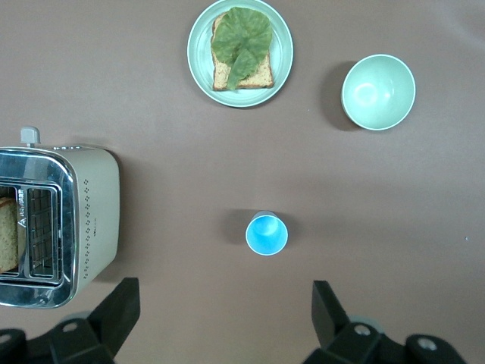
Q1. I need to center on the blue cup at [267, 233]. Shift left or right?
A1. right

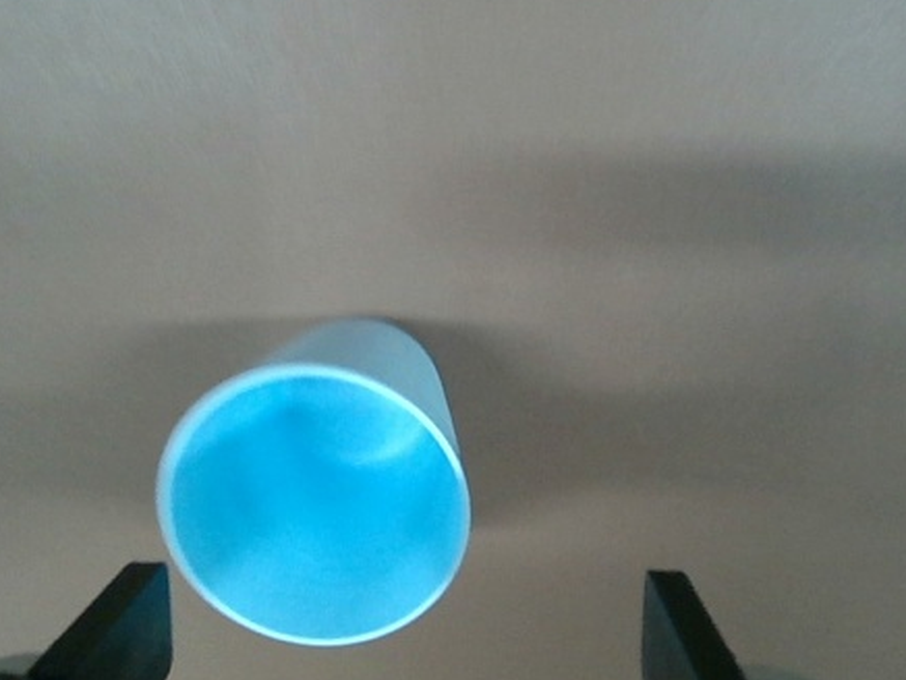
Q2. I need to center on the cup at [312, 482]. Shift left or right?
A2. left

